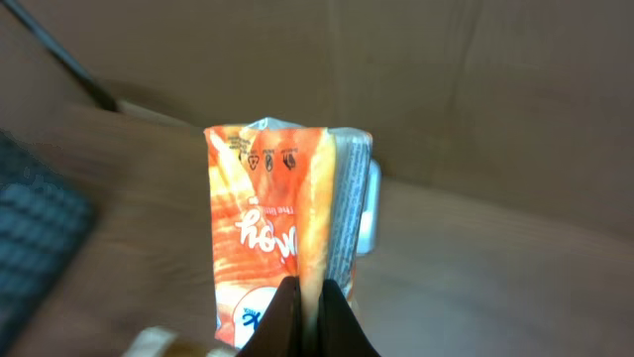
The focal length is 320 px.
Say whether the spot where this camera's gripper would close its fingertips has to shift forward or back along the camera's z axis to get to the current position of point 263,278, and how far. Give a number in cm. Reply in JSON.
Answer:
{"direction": "forward", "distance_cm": 2.2}

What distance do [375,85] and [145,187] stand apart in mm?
505

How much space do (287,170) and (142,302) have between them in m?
0.544

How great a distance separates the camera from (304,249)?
0.282 ft

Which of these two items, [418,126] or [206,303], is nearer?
[418,126]

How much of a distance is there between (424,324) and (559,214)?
257 mm

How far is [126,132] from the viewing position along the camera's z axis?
2.480 feet

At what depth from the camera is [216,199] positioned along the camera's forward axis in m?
0.125

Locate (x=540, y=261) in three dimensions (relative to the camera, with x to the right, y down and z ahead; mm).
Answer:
(311, 116, 438)

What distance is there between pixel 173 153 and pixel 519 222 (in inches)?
25.66

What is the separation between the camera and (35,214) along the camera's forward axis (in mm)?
452

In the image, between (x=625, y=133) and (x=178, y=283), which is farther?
(x=178, y=283)

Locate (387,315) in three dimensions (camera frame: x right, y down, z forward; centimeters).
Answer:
(10.1, 19.0, 44.0)

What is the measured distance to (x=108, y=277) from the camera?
0.559 meters

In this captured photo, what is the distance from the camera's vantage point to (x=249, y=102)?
22.27 inches

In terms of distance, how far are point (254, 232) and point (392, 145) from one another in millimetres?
420

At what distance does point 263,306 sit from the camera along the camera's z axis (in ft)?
0.390

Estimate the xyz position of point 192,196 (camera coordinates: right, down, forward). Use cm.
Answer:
(-23.3, 3.8, 61.4)

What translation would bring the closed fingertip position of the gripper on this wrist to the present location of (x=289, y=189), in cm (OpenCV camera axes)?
(-0.7, -3.1, 0.5)

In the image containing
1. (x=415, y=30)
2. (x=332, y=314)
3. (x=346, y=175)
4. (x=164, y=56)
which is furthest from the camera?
(x=164, y=56)

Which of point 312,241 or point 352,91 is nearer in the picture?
point 312,241

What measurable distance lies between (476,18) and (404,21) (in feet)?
0.219

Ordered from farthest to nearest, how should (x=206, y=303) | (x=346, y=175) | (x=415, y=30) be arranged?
1. (x=206, y=303)
2. (x=415, y=30)
3. (x=346, y=175)

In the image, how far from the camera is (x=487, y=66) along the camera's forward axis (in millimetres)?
331

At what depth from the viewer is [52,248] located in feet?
1.602

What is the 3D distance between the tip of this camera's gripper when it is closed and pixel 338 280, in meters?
0.009

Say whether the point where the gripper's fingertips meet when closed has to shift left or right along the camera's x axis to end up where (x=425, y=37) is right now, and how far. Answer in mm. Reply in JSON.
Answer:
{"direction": "right", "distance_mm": 115}
